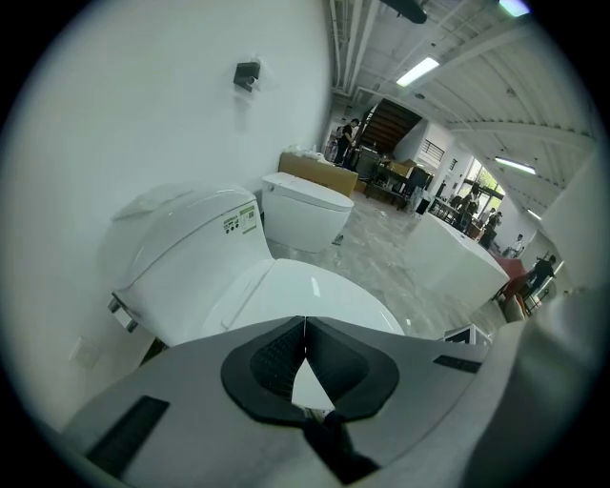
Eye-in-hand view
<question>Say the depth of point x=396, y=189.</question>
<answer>141.2 inches</answer>
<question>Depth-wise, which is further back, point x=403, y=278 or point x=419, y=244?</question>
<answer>point x=419, y=244</answer>
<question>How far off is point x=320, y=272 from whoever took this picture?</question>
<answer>17.3 inches</answer>
